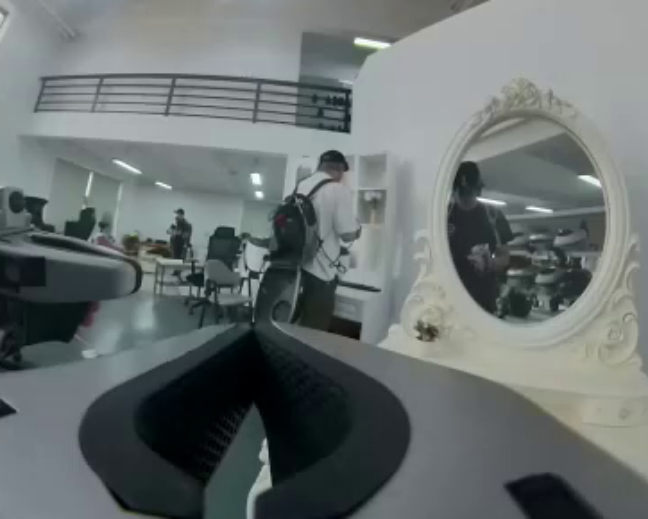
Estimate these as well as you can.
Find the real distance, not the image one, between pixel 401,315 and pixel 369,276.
From pixel 401,315 to pixel 369,276 it is 5.3 feet.
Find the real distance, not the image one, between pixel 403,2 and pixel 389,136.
From pixel 403,2 to pixel 389,136 it is 12.5 feet.
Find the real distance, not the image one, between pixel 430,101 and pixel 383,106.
From pixel 430,101 to pixel 383,106 it is 3.0 feet.
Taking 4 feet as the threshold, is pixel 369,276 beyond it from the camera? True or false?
True.
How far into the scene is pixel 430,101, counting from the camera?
The range from the camera to pixel 430,101 is 6.0 feet.
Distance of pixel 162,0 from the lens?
In camera coordinates, pixel 162,0 has a depth of 8.8 feet.
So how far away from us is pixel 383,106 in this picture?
As far as I can tell, pixel 383,106 is 8.5 feet from the camera.
